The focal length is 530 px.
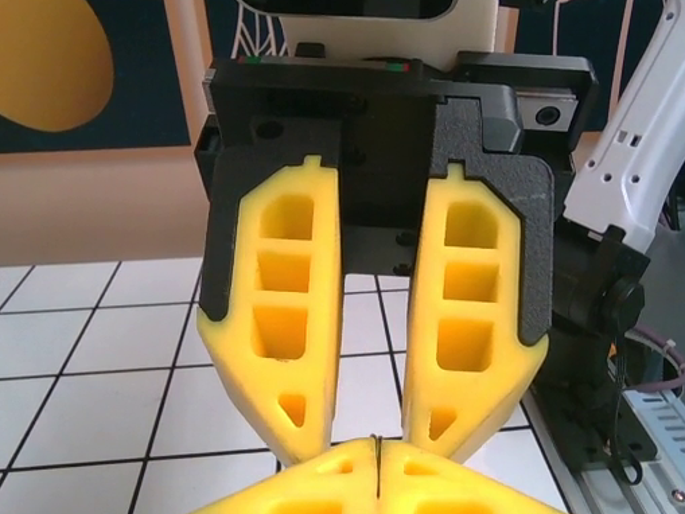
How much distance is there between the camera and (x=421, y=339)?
0.329 ft

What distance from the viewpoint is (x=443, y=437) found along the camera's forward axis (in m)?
0.094

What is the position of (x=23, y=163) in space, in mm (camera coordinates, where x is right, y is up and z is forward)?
(-386, 113, 666)

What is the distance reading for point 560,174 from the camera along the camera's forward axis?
142 millimetres

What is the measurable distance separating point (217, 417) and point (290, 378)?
364 mm

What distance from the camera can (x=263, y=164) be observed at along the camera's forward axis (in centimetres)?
11.7

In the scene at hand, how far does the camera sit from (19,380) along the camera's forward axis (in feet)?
1.572

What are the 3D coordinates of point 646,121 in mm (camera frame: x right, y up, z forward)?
(207, 92, 352)

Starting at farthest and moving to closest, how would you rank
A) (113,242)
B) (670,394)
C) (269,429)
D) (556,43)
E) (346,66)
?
(113,242), (556,43), (670,394), (346,66), (269,429)

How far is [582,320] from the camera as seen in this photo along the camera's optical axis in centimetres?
37.1

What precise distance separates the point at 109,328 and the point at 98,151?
0.244 meters

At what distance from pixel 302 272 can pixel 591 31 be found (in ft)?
2.119

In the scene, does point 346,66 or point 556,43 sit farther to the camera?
point 556,43

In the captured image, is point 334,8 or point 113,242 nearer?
point 334,8

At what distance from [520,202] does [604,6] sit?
62.5cm

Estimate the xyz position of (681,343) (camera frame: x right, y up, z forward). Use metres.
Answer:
(0.325, -0.083, 0.488)

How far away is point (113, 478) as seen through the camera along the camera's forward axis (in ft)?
1.275

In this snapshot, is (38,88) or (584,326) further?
(38,88)

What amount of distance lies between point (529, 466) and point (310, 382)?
1.125 feet

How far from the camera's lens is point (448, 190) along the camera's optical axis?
11.2cm

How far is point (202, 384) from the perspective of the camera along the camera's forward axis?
1.532 feet

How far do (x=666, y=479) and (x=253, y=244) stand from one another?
1.294 ft

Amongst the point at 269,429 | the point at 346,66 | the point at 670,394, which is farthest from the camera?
the point at 670,394
